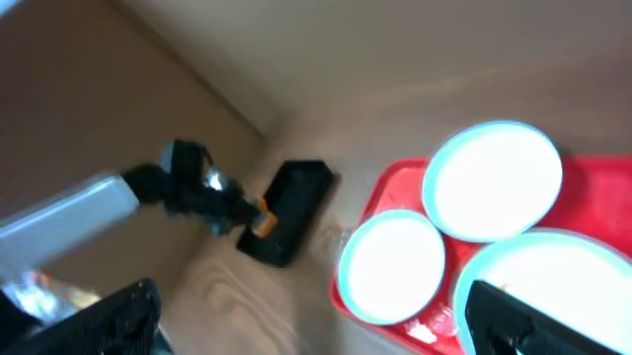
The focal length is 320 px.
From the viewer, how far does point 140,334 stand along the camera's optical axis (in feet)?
0.279

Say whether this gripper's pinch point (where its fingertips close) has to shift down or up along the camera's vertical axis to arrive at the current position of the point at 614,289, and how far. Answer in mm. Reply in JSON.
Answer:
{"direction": "down", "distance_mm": 79}

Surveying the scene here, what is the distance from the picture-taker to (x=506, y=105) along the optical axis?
1.785 feet

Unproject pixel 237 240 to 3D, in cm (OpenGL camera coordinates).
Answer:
(-20.7, -17.5, -87.6)

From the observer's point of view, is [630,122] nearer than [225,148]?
Yes

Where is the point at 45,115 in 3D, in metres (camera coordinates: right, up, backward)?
(-0.704, 0.159, -0.835)

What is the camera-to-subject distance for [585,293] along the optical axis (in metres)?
0.334

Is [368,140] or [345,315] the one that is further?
[368,140]

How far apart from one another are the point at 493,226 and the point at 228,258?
64.1cm

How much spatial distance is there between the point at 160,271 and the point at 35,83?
60.6 cm

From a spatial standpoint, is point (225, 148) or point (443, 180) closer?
point (443, 180)

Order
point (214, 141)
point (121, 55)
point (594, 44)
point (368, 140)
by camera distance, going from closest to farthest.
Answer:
point (594, 44) → point (368, 140) → point (121, 55) → point (214, 141)

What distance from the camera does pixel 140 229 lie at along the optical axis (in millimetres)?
931

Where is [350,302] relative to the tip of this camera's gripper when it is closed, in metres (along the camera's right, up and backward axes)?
(0.059, -0.166, -0.414)

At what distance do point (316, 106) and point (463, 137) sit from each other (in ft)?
1.933

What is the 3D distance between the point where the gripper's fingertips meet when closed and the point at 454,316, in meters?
0.384

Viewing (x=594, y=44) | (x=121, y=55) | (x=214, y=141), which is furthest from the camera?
(x=214, y=141)

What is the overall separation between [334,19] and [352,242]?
0.472 metres

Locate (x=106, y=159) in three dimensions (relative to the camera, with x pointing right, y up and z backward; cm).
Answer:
(-59.6, 4.9, -91.6)

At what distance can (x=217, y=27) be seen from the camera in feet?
2.947

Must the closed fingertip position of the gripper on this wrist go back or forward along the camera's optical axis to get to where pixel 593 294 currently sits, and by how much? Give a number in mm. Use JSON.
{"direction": "forward", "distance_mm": 234}

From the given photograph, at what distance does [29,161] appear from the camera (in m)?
0.818

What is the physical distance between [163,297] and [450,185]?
0.886 metres

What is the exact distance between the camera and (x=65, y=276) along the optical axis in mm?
832

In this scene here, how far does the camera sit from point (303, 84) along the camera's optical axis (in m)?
0.956

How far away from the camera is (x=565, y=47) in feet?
1.700

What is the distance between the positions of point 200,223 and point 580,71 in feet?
3.263
